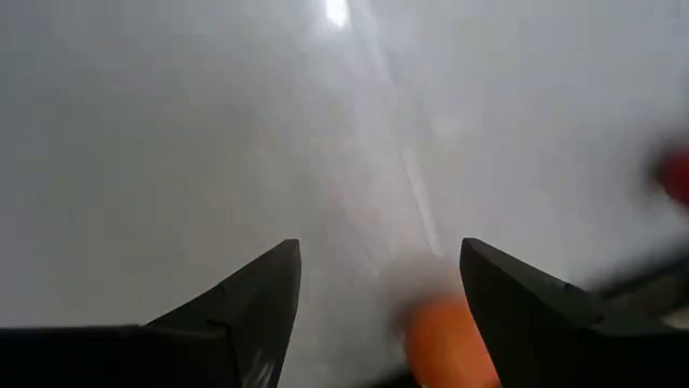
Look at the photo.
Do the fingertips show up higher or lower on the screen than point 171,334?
higher
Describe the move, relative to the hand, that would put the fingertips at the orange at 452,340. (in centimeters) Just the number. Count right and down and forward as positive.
6.9, 13.4, 10.7
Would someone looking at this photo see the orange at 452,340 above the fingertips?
no
